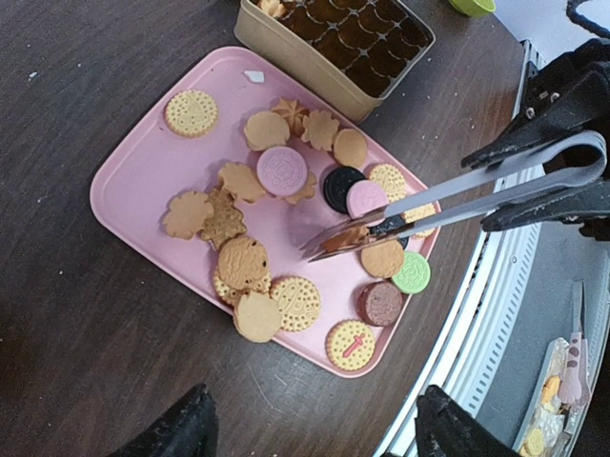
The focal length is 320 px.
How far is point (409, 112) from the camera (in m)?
0.366
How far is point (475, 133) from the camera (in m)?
0.410
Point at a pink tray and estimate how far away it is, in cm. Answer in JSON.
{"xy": [155, 164], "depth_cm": 25.1}
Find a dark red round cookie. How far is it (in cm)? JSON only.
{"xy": [379, 300], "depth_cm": 29.2}
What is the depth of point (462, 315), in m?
0.353
